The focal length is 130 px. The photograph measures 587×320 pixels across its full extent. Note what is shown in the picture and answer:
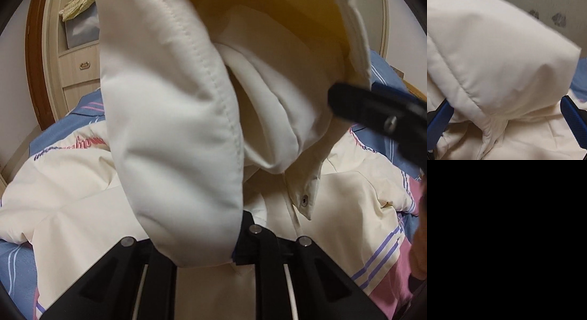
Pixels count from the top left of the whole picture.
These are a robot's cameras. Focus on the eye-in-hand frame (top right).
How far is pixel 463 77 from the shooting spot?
0.096m

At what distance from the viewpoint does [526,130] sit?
0.239 meters

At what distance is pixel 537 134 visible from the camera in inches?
9.16

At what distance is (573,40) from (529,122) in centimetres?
67.5

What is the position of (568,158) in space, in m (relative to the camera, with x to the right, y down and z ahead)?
(0.114, 0.155, 0.187)

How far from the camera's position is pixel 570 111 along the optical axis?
0.093 metres

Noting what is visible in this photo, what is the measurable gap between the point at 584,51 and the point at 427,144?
89.7cm

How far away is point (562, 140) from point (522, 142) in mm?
82

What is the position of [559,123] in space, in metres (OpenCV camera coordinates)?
(0.110, 0.096, 0.247)

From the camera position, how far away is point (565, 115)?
103mm

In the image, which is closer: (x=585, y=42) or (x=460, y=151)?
(x=460, y=151)

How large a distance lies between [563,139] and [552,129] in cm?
3.3

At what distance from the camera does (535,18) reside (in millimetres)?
687

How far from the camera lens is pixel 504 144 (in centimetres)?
21.3

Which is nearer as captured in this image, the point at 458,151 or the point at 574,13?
the point at 458,151

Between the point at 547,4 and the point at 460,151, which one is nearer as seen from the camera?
the point at 460,151

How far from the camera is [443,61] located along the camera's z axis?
0.301 ft

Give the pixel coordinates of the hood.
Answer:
(489, 50)
